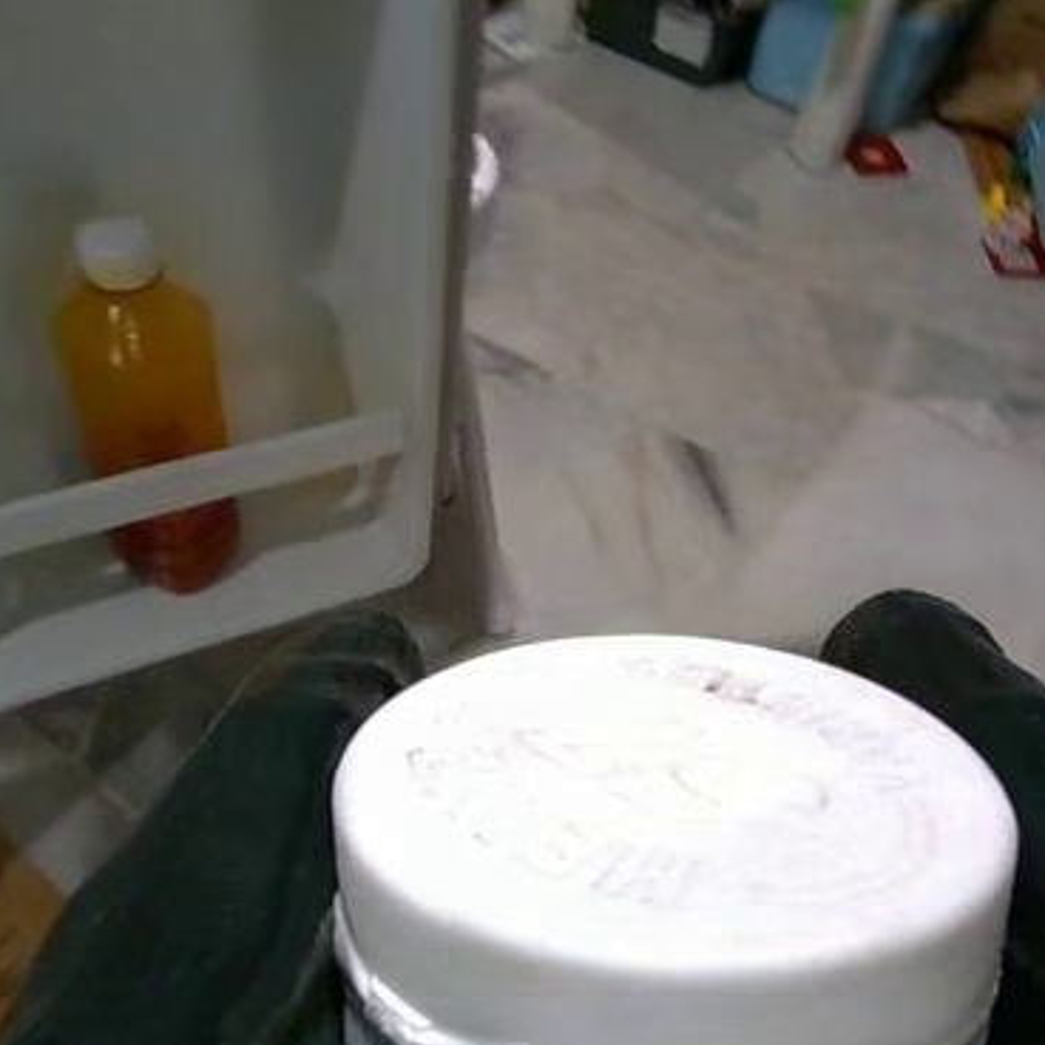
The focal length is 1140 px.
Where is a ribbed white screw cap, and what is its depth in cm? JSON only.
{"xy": [677, 844], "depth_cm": 5.9}
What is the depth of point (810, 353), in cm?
116.7
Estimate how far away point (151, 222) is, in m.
0.454
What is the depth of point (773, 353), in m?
1.159
